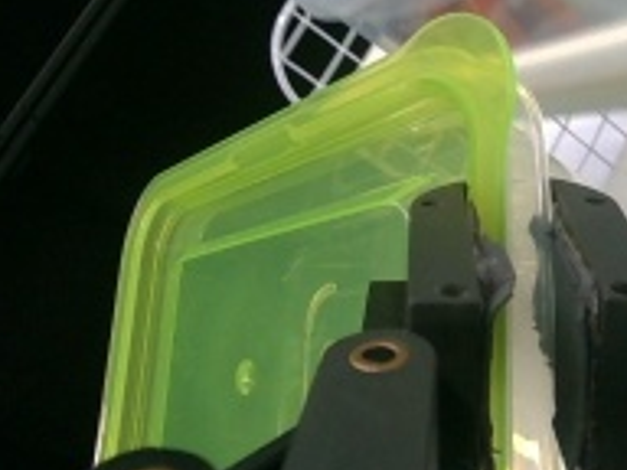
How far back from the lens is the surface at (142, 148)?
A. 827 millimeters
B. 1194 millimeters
B
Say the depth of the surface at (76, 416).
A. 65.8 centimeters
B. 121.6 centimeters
B
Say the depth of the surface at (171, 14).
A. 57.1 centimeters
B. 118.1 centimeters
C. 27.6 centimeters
B
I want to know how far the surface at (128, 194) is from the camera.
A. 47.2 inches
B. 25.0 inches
A
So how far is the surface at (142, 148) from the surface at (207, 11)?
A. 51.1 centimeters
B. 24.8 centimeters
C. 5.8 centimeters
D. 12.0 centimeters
B
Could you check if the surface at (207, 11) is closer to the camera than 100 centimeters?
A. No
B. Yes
A
